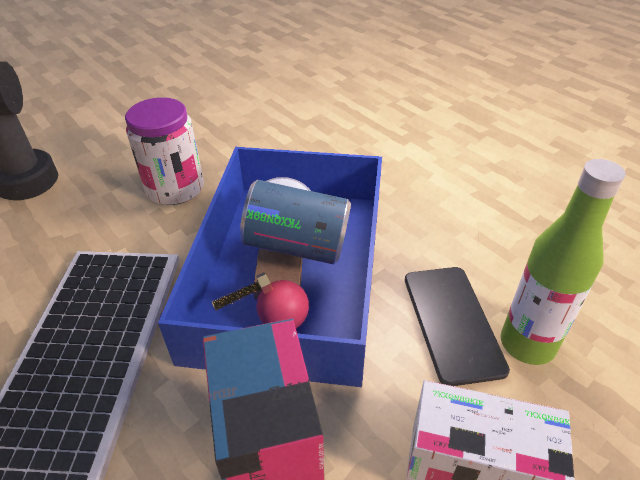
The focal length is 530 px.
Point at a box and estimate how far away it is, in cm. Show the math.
Pixel: (262, 405)
Edge pixels: (210, 408), (313, 398)
Size in the image = sqrt((313 - 210)^2 + (408 - 398)^2) = 103 px
True size ≈ 6.6 cm
Depth = focal length * true size / size in the image = 530 * 6.6 / 103 = 34.0 cm
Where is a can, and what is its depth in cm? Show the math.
Pixel: (294, 221)
Edge pixels: (243, 210), (344, 232)
Size in the image = sqrt((344 - 243)^2 + (232 - 210)^2) = 103 px
True size ≈ 10.8 cm
Depth = focal length * true size / size in the image = 530 * 10.8 / 103 = 55.6 cm
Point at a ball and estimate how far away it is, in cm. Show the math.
Pixel: (283, 303)
Edge pixels: (257, 299), (308, 306)
Size in the image = sqrt((308 - 257)^2 + (306 - 299)^2) = 51 px
True size ≈ 5.4 cm
Depth = focal length * true size / size in the image = 530 * 5.4 / 51 = 56.1 cm
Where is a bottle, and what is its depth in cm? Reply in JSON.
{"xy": [561, 268], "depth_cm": 46.3}
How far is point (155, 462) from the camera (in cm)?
49.0
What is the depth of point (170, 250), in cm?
68.8
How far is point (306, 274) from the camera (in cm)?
65.1
